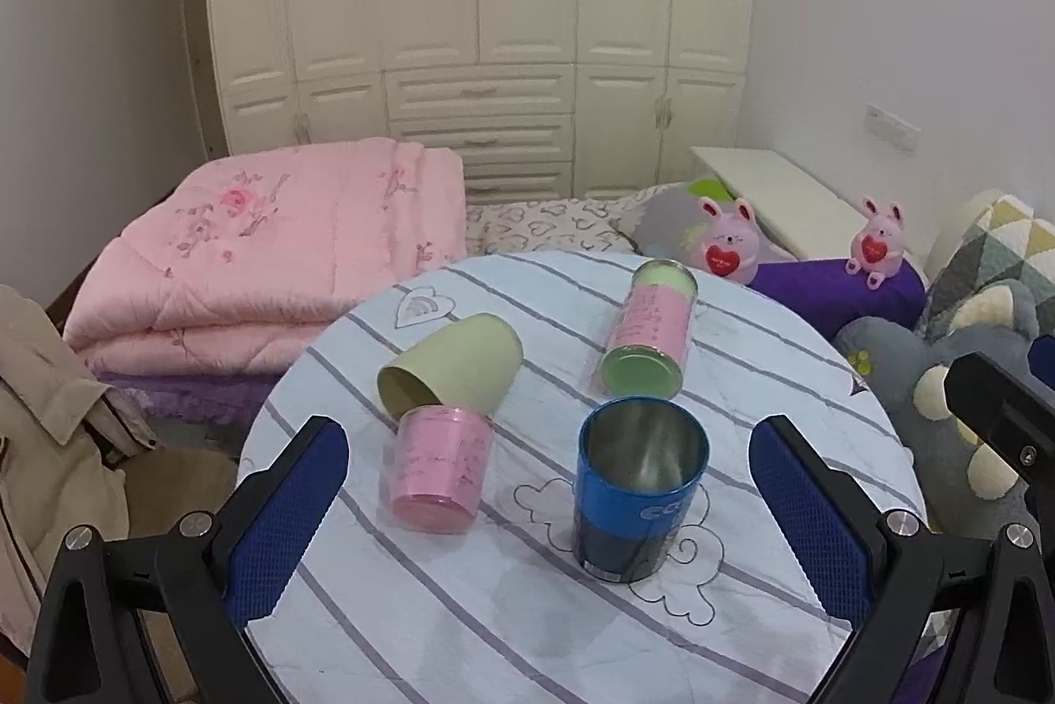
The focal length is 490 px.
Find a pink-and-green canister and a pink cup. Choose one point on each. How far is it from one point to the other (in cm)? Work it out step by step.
Pink-and-green canister: at (647, 341), depth ≈ 36.3 cm
Pink cup: at (438, 472), depth ≈ 27.2 cm
Difference across the image ≈ 15.8 cm
Depth difference = 36.3 − 27.2 = 9.1 cm
Straight-line distance = √(difference across the image² + depth difference²) = √(15.8² + 9.1²) = 18.2 cm
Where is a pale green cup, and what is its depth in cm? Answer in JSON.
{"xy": [450, 365], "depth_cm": 33.6}
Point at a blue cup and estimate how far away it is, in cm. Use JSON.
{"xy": [640, 499], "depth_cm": 20.3}
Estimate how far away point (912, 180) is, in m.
1.058
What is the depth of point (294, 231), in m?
0.986
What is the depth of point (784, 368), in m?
0.417
